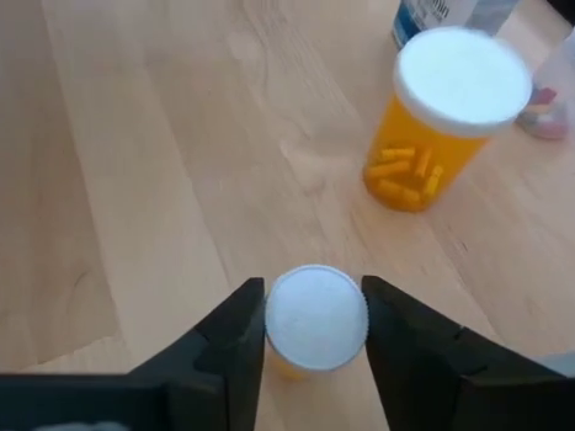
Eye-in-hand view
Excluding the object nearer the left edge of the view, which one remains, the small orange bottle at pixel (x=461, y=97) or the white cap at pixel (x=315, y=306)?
The small orange bottle
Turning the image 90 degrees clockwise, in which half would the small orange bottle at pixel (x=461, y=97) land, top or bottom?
Bottom
